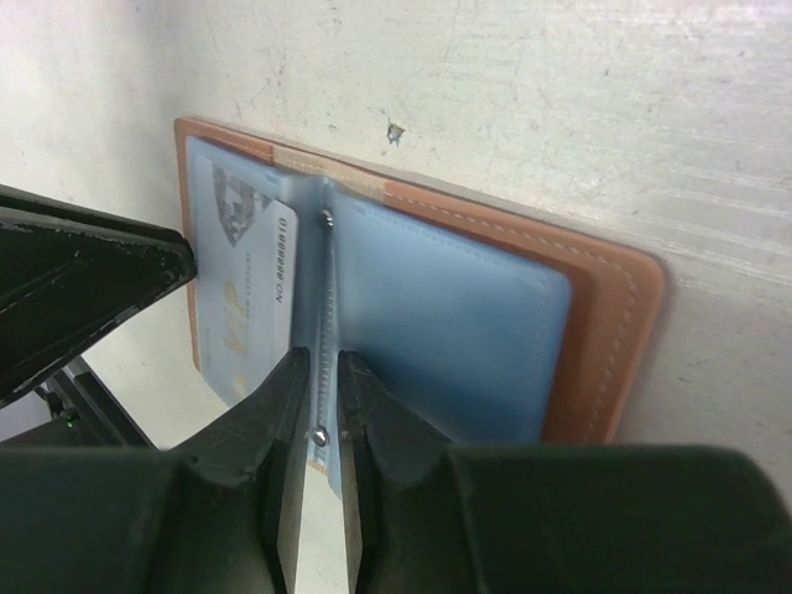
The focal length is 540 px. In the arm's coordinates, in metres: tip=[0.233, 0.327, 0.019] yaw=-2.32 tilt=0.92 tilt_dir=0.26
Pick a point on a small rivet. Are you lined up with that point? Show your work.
Small rivet: pixel (319, 436)
Where the gripper would land if lowered straight down: (329, 358)
Offset right in the image ≈ -0.004 m
Offset up in the image ≈ -0.030 m
Image right, in the arm's axes = (cos(yaw), sin(yaw)) = (cos(-2.32), sin(-2.32)) = (-0.681, -0.732)
Image up, in the arm's axes = (-sin(yaw), cos(yaw)) = (0.732, -0.681)
Move = offset right × image right + offset up × image up = -0.004 × (-0.681, -0.732) + (-0.030) × (0.732, -0.681) = (-0.019, 0.023) m
Target = tip + move = (0.233, 0.327) + (-0.019, 0.023) = (0.214, 0.350) m
Distance to move = √((-0.019)² + 0.023²) = 0.030 m
Lined up (within 0.02 m)? 0.030 ≥ 0.02, so no
